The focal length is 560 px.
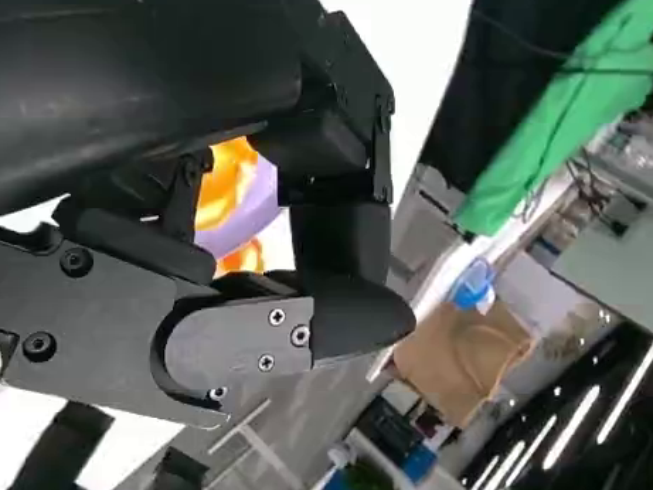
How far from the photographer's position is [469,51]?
0.786 m

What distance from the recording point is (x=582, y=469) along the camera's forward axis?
4.853m

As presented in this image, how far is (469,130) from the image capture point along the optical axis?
2.801 feet

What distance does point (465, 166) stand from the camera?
89.3 centimetres

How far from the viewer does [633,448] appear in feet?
14.856

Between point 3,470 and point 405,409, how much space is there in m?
5.787

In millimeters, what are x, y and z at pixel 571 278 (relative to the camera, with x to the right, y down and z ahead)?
(521, 71, 1197)

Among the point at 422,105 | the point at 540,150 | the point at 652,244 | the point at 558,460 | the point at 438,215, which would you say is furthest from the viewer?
the point at 558,460

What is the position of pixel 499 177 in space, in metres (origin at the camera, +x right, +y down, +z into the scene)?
(0.261, -0.102, 0.853)

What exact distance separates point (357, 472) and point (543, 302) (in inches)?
105.06

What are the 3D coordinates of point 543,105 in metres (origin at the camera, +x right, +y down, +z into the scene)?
(0.291, -0.189, 0.760)

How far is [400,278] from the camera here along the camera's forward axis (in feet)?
4.190

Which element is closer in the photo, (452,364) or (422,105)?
(422,105)

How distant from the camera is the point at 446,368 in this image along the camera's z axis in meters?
1.346

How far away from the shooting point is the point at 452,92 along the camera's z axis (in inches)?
32.90

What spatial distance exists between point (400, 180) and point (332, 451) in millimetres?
6029

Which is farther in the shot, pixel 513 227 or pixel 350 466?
pixel 350 466

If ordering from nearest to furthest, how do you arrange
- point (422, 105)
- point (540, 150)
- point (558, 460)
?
1. point (422, 105)
2. point (540, 150)
3. point (558, 460)

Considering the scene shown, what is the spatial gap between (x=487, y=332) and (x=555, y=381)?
5.073 metres

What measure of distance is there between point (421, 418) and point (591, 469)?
168.6cm

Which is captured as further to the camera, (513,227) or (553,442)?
(553,442)

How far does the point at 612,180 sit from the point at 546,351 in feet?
16.525

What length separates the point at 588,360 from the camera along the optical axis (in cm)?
561.9
